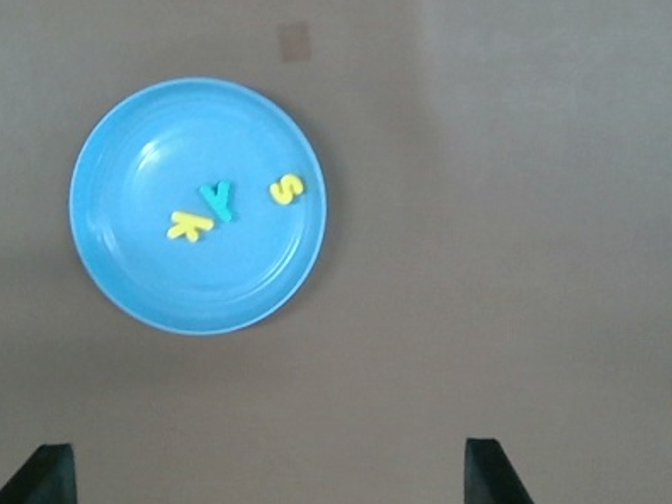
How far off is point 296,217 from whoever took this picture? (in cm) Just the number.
52.4
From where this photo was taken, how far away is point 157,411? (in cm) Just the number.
55.6
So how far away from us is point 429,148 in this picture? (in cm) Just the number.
52.4
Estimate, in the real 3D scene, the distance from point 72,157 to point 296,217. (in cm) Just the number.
18.7
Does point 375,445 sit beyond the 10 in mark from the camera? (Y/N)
Y
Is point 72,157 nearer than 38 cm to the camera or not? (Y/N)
N
